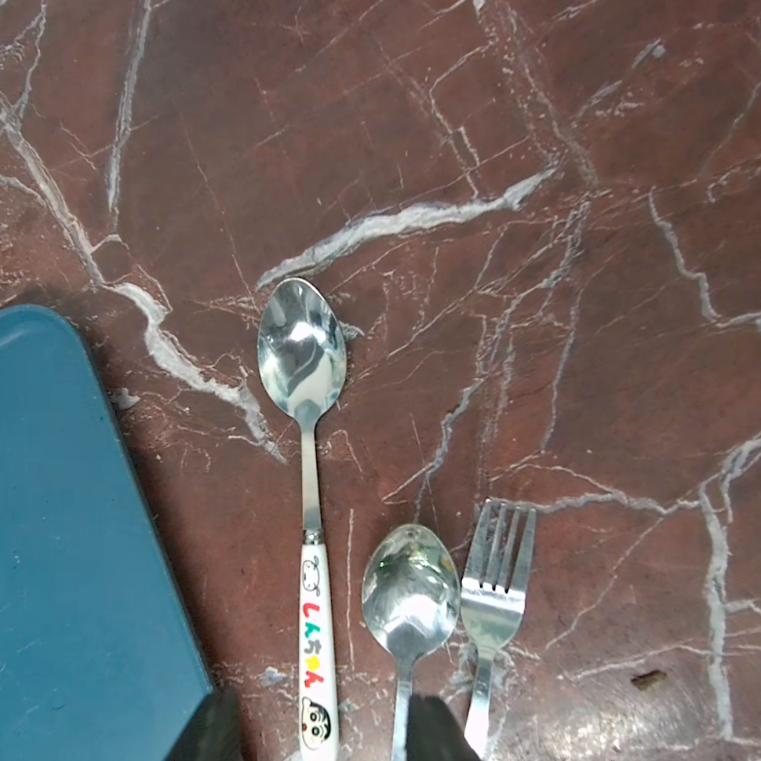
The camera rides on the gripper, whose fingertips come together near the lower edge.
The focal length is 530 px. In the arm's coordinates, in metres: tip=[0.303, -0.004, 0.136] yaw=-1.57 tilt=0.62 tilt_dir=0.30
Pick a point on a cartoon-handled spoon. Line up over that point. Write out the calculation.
Cartoon-handled spoon: pixel (315, 652)
Going straight down, the gripper lands at: (377, 610)
Gap right in the picture ≈ -0.026 m
Gap up in the picture ≈ -0.019 m
Picture right, in the arm's axes = (cos(yaw), sin(yaw)) = (cos(-1.57), sin(-1.57)) = (0.001, -1.000)
Picture up, in the arm's axes = (-sin(yaw), cos(yaw)) = (1.000, 0.001)
Move = gap right × picture right + gap up × picture up = -0.026 × (0.001, -1.000) + (-0.019) × (1.000, 0.001) = (-0.019, 0.026) m
New position = tip + move = (0.303, -0.004) + (-0.019, 0.026) = (0.284, 0.022) m
Distance to move = √((-0.019)² + 0.026²) = 0.032 m
Lined up to begin with (within 0.02 m)? 0.032 ≥ 0.02, so no
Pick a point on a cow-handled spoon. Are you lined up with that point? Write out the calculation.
Cow-handled spoon: pixel (410, 602)
Going straight down, the gripper lands at: (377, 610)
Gap right in the picture ≈ 0.011 m
Gap up in the picture ≈ 0.003 m
Picture right, in the arm's axes = (cos(yaw), sin(yaw)) = (cos(-1.57), sin(-1.57)) = (0.001, -1.000)
Picture up, in the arm's axes = (-sin(yaw), cos(yaw)) = (1.000, 0.001)
Move = gap right × picture right + gap up × picture up = 0.011 × (0.001, -1.000) + 0.003 × (1.000, 0.001) = (0.003, -0.011) m
New position = tip + move = (0.303, -0.004) + (0.003, -0.011) = (0.306, -0.015) m
Distance to move = √(0.003² + (-0.011)²) = 0.011 m
Lined up (within 0.02 m)? 0.011 < 0.02, so yes
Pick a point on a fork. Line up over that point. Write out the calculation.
Fork: pixel (493, 593)
Going straight down, the gripper lands at: (377, 610)
Gap right in the picture ≈ 0.042 m
Gap up in the picture ≈ 0.004 m
Picture right, in the arm's axes = (cos(yaw), sin(yaw)) = (cos(-1.57), sin(-1.57)) = (0.001, -1.000)
Picture up, in the arm's axes = (-sin(yaw), cos(yaw)) = (1.000, 0.001)
Move = gap right × picture right + gap up × picture up = 0.042 × (0.001, -1.000) + 0.004 × (1.000, 0.001) = (0.004, -0.042) m
New position = tip + move = (0.303, -0.004) + (0.004, -0.042) = (0.307, -0.046) m
Distance to move = √(0.004² + (-0.042)²) = 0.042 m
Lined up to begin with (within 0.02 m)? 0.042 ≥ 0.02, so no
